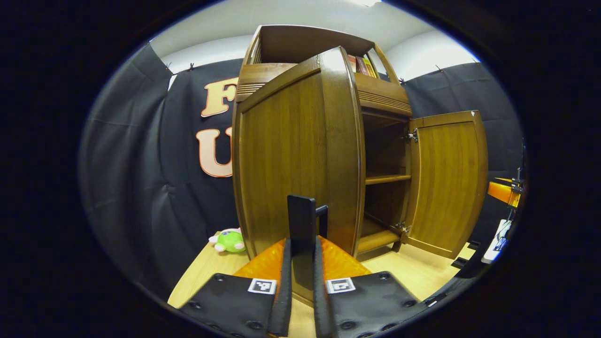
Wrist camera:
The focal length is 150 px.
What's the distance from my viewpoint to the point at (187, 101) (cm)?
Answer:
About 68.4 cm
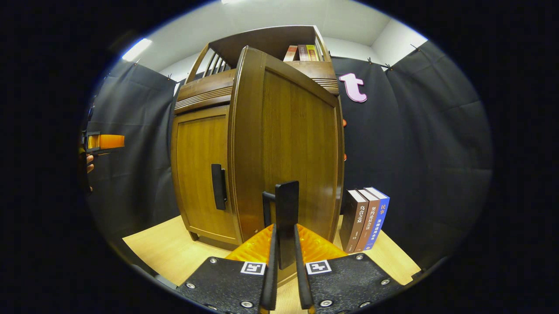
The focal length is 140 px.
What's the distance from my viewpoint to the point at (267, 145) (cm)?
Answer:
About 16.4 cm
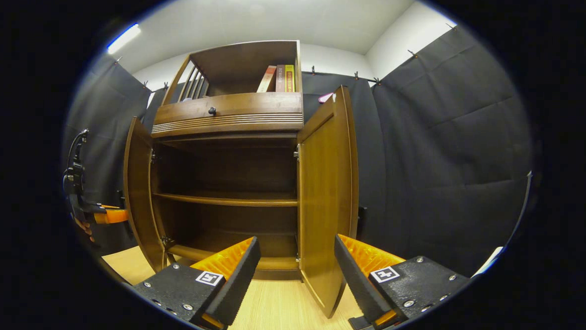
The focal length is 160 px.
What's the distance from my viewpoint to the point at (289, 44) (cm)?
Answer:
About 58.5 cm
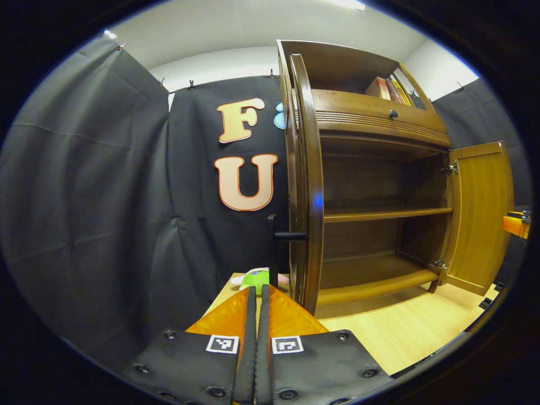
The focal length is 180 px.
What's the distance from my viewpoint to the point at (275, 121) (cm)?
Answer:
About 87.8 cm
